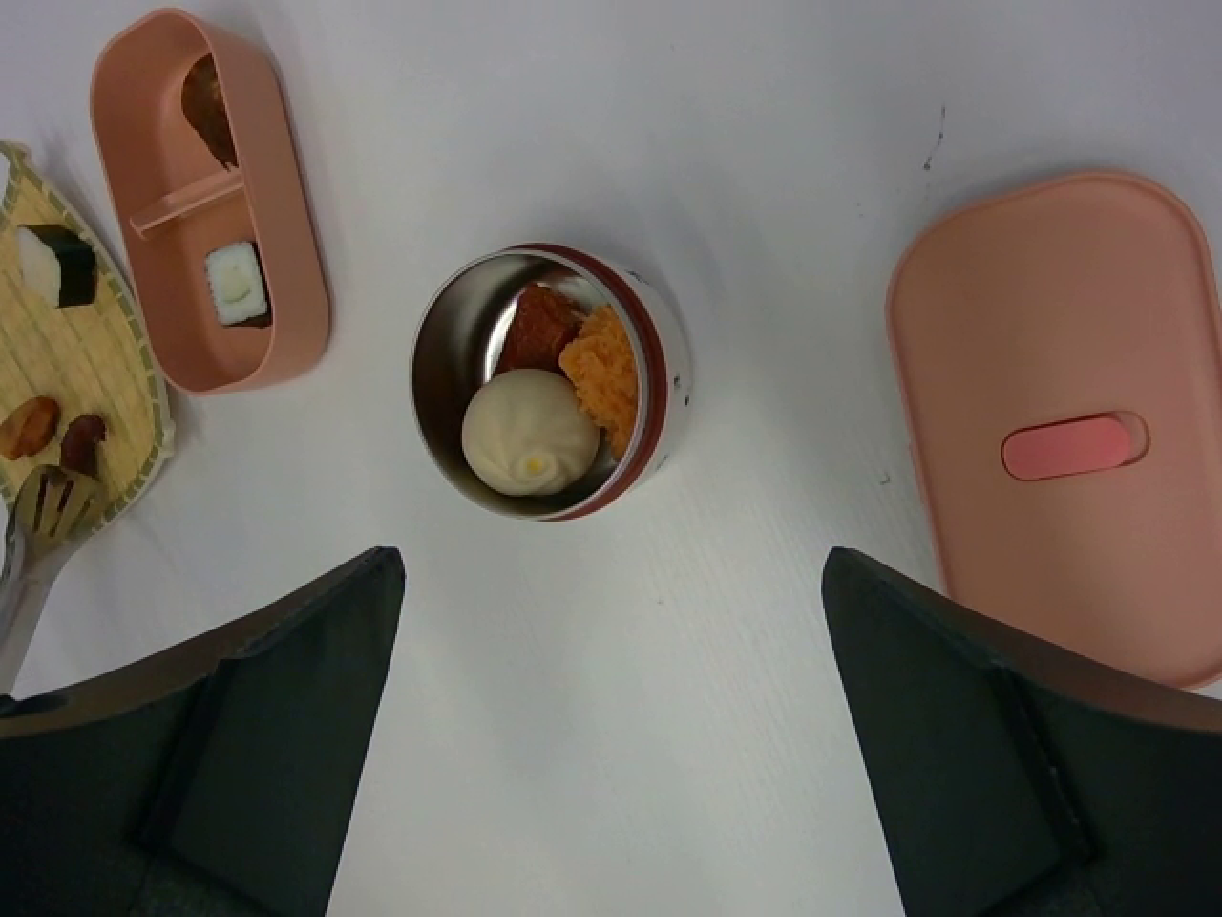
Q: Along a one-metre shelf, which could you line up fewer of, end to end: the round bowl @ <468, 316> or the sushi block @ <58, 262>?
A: The round bowl
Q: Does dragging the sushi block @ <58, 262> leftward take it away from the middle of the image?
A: Yes
